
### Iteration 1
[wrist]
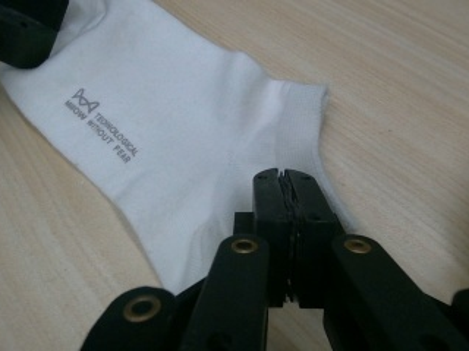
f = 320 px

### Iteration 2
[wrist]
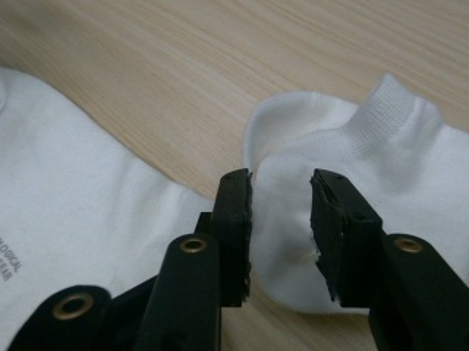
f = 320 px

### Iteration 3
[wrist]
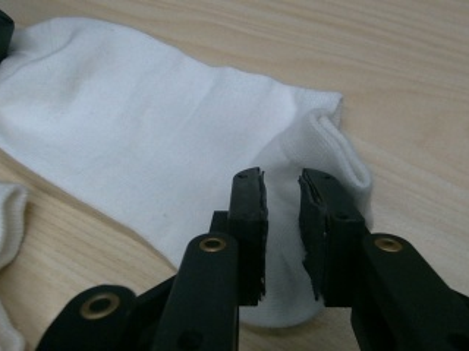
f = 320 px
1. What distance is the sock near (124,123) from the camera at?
Close to 12.2 centimeters.
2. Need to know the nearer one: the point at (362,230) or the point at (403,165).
Should be the point at (362,230).
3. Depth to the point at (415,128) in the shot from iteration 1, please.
12.2 centimeters or so.
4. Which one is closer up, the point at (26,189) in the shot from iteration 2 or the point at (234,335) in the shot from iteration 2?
The point at (234,335) in the shot from iteration 2 sits closer.
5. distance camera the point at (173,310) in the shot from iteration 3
It's 5.2 centimeters away.
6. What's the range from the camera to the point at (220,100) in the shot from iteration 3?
Estimated at 12.6 centimeters.
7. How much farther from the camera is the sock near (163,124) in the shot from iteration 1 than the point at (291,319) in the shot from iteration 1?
Close to 3.9 centimeters.
